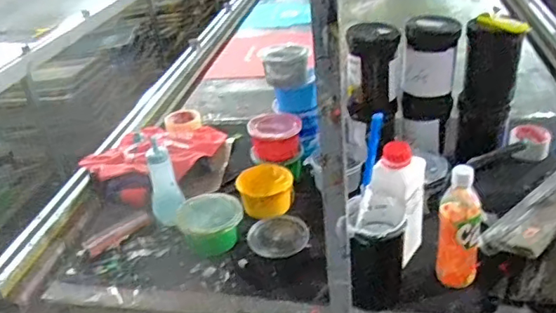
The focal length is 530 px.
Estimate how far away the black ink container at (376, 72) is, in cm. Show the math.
Endpoints: (367, 22), (367, 122)
Physical size ≈ 21.0 cm
Size in pixels = 122 - 22 = 100 px
Depth = focal length * physical size / size in pixels = 530 * 21.0 / 100 = 111.3 cm
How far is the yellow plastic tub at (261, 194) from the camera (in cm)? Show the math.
Endpoints: (235, 186), (293, 186)
Physical size ≈ 11.9 cm
Size in pixels = 293 - 235 = 58 px
Depth = focal length * physical size / size in pixels = 530 * 11.9 / 58 = 108.7 cm
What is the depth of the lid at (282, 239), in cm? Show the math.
Endpoints: (247, 244), (309, 230)
Physical size ≈ 12.2 cm
Size in pixels = sqrt((309 - 247)^2 + (244 - 230)^2) = 64 px
Depth = focal length * physical size / size in pixels = 530 * 12.2 / 64 = 101.0 cm
